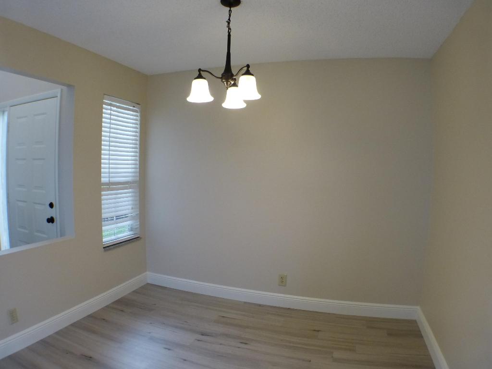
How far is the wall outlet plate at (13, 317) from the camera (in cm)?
250.0
